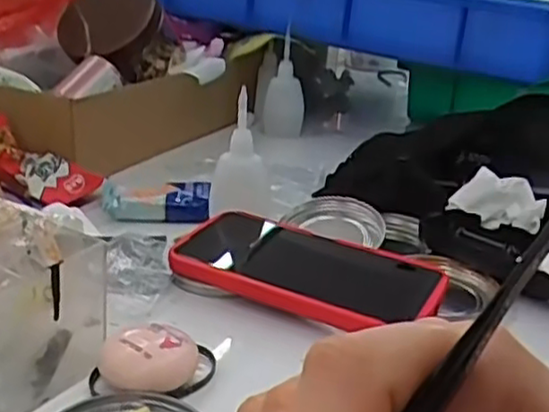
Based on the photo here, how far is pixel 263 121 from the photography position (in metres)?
0.79

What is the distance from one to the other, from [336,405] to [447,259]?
38.8 centimetres

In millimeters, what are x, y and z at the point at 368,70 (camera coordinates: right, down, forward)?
(160, -230, 1211)

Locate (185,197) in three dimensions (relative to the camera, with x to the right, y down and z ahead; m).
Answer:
(-0.069, -0.007, 0.557)

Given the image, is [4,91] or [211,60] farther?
[211,60]

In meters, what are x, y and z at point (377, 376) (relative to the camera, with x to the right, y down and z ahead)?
(0.018, 0.031, 0.128)

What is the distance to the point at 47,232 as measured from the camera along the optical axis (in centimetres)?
39.3

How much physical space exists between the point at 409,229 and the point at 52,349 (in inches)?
12.23

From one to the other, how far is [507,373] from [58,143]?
52.1cm

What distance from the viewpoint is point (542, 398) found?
152mm

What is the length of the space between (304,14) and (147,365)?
0.50 meters

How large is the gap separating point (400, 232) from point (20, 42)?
0.46 meters

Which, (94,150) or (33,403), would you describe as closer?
(33,403)

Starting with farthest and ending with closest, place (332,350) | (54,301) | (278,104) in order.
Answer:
(278,104) > (54,301) > (332,350)

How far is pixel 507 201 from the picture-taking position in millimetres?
529

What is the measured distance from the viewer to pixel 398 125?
35.03 inches

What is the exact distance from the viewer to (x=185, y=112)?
71.8cm

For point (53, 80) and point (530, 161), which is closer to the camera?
point (530, 161)

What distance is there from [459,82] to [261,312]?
36.4 cm

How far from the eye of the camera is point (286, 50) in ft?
2.51

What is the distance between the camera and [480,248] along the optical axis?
510mm

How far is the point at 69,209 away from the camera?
1.795 feet

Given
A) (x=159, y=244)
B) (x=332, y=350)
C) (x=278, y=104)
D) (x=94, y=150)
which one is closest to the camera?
(x=332, y=350)
